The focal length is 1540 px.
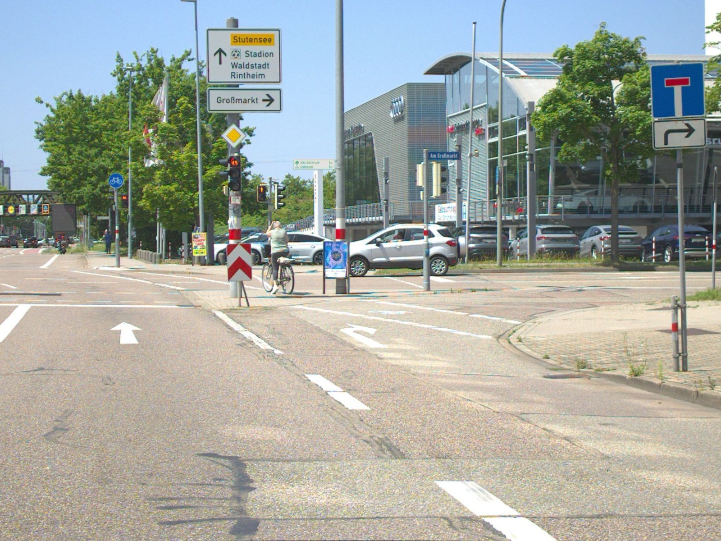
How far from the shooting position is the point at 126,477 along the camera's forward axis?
9.73 metres

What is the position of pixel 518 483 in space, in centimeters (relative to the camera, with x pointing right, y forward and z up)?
(101, 981, -134)

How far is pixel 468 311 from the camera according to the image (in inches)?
1154

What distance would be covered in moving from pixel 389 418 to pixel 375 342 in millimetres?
9246

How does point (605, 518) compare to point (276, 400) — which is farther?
point (276, 400)

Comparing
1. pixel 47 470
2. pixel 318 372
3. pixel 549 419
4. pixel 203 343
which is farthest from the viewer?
pixel 203 343

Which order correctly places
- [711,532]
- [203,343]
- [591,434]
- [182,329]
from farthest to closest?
[182,329]
[203,343]
[591,434]
[711,532]

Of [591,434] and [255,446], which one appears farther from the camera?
[591,434]

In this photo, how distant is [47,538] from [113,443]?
3532 mm

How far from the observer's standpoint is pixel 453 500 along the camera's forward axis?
900cm

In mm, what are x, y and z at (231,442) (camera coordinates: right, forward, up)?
(-963, 11558, -1274)

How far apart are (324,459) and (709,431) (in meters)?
3.70

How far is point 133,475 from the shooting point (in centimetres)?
991

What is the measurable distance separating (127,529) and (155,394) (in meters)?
6.55

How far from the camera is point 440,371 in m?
17.7

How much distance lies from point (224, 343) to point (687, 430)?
9.71 metres

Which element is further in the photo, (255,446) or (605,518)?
(255,446)

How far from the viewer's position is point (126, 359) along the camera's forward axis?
18.5 m

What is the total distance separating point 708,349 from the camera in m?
20.6

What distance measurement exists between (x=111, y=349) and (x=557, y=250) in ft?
125

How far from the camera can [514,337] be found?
23.6 meters

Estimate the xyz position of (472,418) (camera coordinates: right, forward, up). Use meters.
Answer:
(0.95, 13.10, -1.24)

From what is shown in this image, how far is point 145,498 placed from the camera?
9054 millimetres
